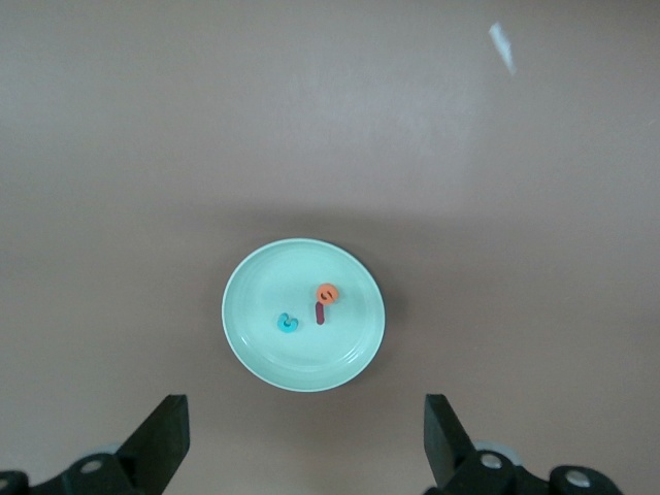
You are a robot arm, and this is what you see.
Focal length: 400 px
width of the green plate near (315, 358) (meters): 0.197
